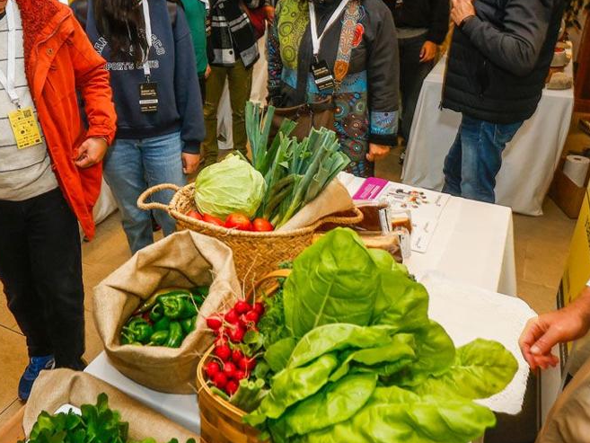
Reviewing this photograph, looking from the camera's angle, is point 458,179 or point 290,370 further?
point 458,179

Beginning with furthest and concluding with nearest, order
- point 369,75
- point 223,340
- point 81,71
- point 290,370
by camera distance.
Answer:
point 369,75, point 81,71, point 223,340, point 290,370

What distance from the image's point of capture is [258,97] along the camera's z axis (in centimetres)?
459

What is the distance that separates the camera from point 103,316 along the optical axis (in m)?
1.08

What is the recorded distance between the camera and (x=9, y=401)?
2.15m

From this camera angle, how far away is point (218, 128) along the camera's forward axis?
13.7ft

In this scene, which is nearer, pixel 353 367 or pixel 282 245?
pixel 353 367

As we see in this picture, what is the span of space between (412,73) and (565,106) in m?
1.06

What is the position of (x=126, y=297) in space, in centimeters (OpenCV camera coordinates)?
(-35, 15, 115)

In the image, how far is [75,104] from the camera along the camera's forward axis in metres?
1.77

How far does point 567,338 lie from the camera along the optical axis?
1189 millimetres

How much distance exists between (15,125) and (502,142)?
2.11 meters

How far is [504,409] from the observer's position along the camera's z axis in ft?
3.85

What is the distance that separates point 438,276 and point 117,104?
1358 millimetres

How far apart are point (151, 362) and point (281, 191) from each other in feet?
1.94

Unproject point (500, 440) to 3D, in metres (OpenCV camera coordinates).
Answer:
(0.72, 0.76, 1.98)

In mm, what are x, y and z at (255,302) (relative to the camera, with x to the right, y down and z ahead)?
(-79, 159, 1121)

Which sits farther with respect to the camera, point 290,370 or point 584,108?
point 584,108

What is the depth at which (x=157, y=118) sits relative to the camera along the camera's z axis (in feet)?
7.00

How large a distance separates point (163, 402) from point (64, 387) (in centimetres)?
19

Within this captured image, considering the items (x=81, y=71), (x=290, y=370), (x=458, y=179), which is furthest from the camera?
(x=458, y=179)

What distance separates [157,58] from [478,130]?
1.56m

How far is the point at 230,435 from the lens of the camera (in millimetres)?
943
